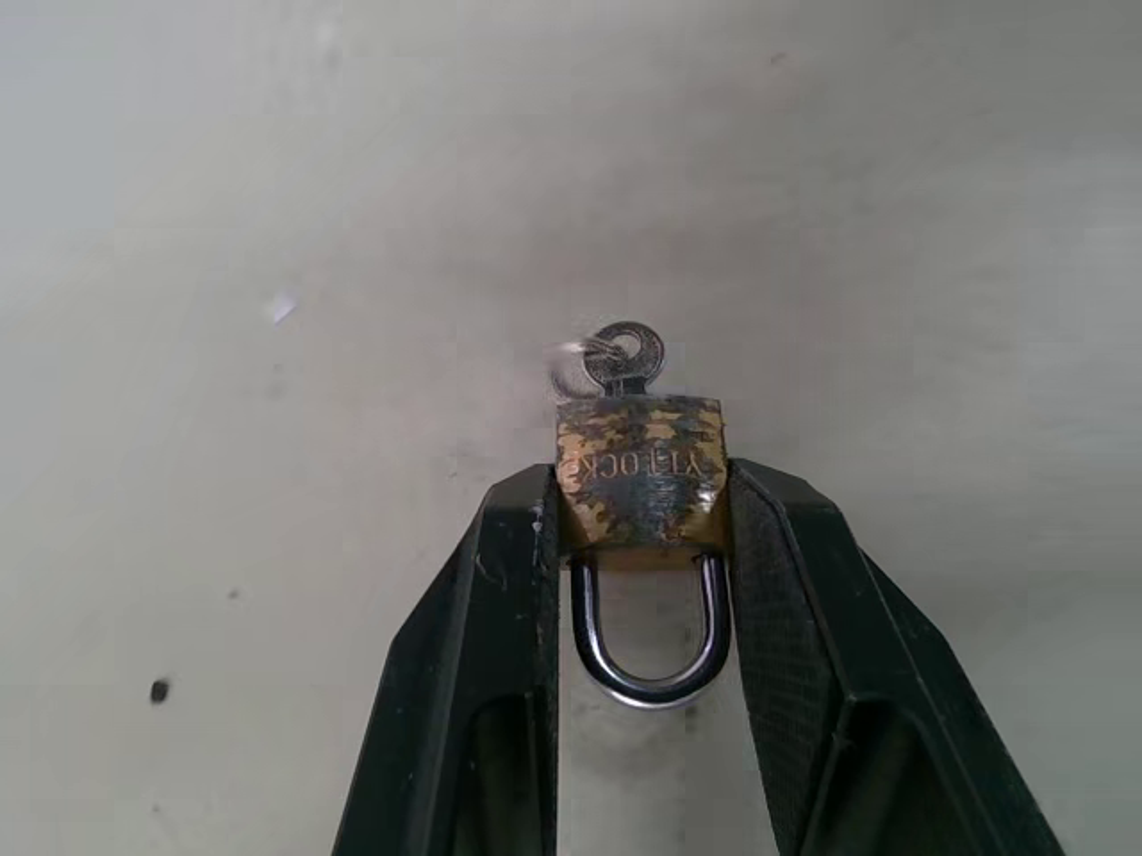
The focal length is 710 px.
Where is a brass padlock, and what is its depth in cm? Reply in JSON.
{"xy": [639, 459], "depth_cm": 9.0}
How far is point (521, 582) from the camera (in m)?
0.069
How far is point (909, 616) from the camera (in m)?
0.065
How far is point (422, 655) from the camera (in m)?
0.065
